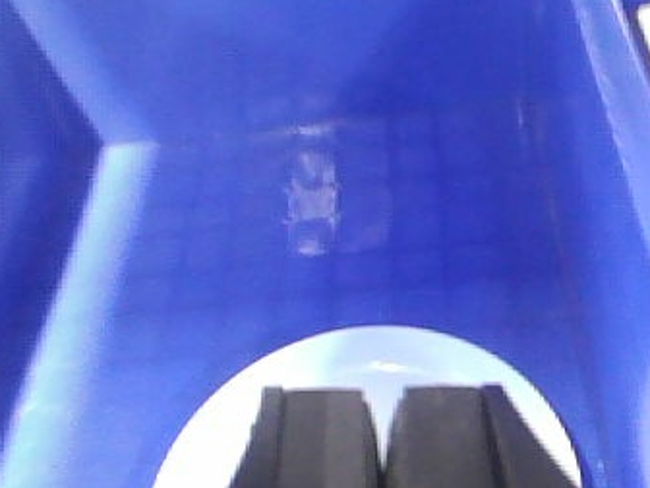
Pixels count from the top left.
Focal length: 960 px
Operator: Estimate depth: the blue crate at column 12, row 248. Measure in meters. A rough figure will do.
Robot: It's about 0.56 m away.
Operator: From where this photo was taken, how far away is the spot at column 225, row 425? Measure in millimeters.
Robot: The spot at column 225, row 425 sits about 435 mm away.
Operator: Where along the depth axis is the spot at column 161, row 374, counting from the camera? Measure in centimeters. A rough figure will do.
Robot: The spot at column 161, row 374 sits about 51 cm away.
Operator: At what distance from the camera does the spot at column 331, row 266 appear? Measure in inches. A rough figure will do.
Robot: Roughly 21 in.
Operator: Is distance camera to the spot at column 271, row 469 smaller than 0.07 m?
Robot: Nope
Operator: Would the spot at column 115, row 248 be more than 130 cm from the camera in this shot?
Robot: Nope
